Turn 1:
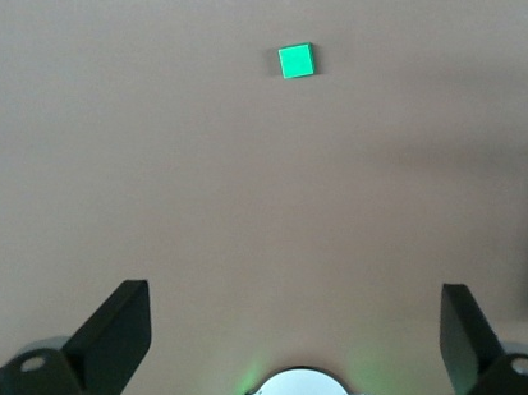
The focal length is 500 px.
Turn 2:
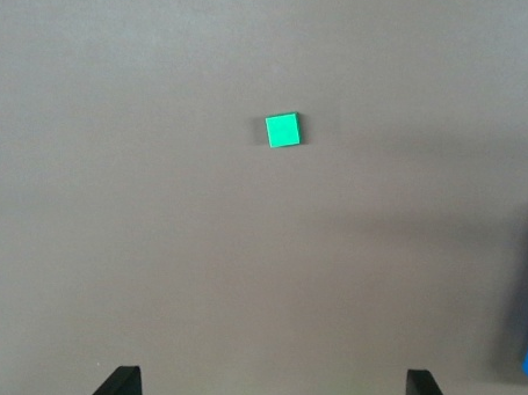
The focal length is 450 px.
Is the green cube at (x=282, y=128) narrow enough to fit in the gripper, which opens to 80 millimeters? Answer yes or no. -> Yes
